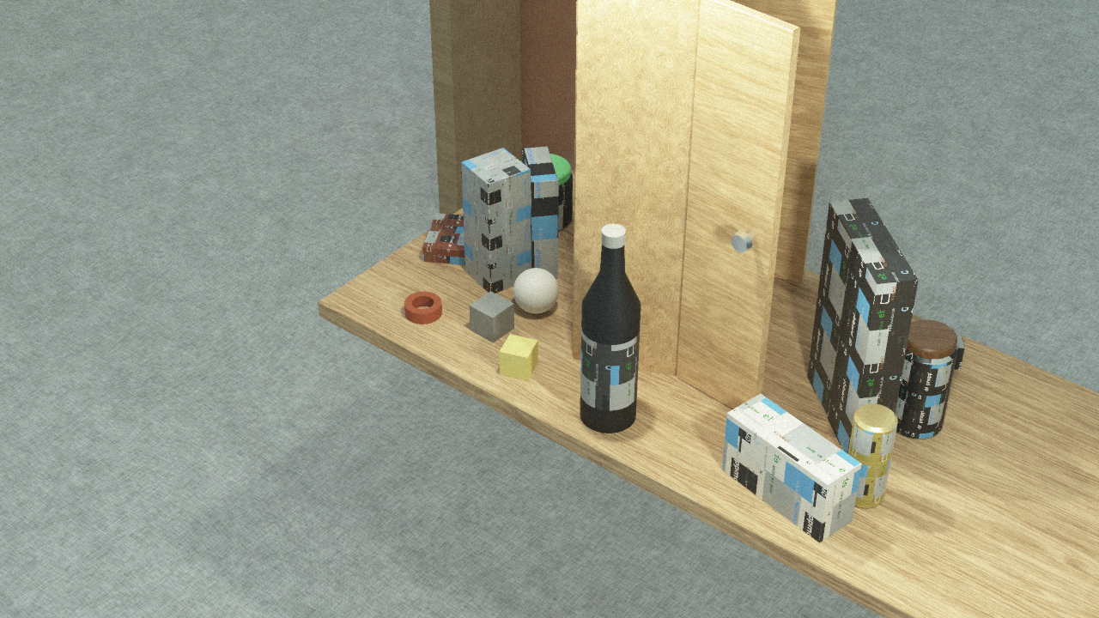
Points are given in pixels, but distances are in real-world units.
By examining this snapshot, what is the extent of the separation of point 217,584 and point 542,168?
1091mm

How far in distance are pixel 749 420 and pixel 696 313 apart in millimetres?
193

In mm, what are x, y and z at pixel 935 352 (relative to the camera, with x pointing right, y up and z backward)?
(491, -55, -2032)

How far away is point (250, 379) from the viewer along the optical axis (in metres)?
3.381

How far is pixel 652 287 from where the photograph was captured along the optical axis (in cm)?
214.9

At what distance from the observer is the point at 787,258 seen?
238.5cm

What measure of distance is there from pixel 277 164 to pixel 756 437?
2349mm

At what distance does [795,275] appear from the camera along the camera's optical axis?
94.39 inches

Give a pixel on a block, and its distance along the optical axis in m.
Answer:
(492, 317), 2.262 m

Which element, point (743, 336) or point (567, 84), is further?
point (567, 84)

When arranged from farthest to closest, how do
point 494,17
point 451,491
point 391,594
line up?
point 494,17 > point 451,491 > point 391,594

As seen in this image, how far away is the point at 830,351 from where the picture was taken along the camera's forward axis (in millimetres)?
2111

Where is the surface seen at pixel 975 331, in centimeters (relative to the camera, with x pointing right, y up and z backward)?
(93.8, -5.0, -351.6)

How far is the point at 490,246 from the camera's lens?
232.8 centimetres

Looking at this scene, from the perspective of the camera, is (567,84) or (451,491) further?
(567,84)

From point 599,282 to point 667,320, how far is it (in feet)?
0.632

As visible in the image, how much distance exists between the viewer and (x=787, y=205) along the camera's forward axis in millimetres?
2332

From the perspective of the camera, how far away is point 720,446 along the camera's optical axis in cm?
211.2
